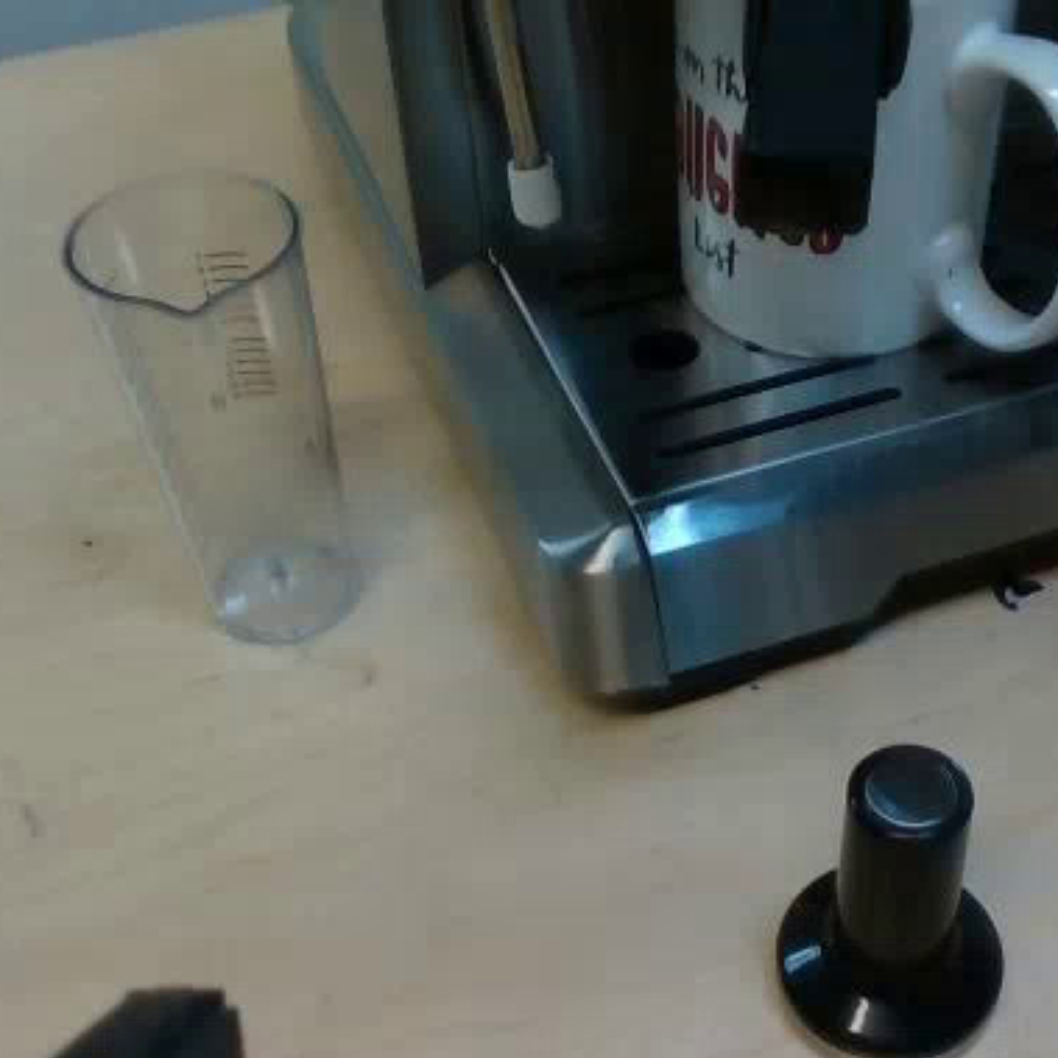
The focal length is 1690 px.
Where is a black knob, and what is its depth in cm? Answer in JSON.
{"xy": [889, 947], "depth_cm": 35.3}
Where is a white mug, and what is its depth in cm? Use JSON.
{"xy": [877, 291], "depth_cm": 42.0}
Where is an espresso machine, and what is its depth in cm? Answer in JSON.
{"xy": [716, 503], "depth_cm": 40.4}
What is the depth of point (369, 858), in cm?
40.4
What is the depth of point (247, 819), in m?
0.41
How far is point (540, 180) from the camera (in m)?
0.43
